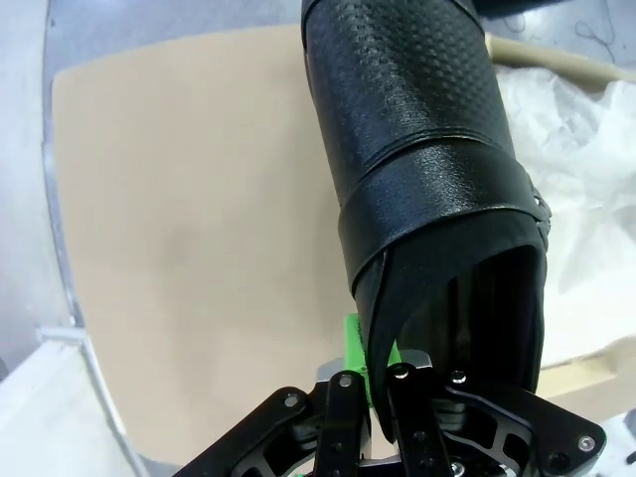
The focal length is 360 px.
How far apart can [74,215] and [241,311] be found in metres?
0.238

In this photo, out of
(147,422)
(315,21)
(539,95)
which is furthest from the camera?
(147,422)

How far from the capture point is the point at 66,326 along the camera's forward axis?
150.7cm

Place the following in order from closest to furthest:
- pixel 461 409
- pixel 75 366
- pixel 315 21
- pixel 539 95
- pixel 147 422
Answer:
pixel 461 409 < pixel 315 21 < pixel 539 95 < pixel 147 422 < pixel 75 366

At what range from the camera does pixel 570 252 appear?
323 mm

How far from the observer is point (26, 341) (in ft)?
4.860

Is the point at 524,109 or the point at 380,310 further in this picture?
the point at 524,109

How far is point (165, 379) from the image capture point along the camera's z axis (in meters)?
0.428

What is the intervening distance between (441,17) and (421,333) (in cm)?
13.0

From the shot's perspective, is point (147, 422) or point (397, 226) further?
point (147, 422)

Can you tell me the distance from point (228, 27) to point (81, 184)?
1003 mm

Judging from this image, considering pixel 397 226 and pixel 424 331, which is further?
pixel 424 331

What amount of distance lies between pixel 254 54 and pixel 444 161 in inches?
11.34

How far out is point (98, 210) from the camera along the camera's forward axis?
1.167 ft

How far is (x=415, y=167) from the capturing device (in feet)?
0.346

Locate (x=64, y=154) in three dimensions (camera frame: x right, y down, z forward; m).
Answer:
(-0.308, -0.120, 0.334)

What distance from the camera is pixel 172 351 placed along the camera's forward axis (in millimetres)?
413

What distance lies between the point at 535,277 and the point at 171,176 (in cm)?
34.4

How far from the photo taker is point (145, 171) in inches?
13.57

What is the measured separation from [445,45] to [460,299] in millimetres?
99

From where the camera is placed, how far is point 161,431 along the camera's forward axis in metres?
0.460

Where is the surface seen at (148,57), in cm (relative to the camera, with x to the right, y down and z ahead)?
(-18.6, -20.9, 30.6)

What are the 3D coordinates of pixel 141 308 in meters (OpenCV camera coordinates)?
(-0.223, 0.063, 0.394)
